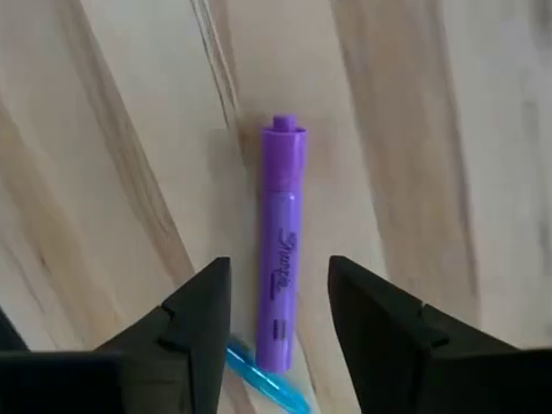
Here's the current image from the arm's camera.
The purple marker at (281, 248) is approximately 1.7 cm in width.
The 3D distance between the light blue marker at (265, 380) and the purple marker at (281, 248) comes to 7.8 cm.
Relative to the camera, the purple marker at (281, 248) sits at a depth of 15.8 cm.
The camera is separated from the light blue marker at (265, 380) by 19.0 cm.
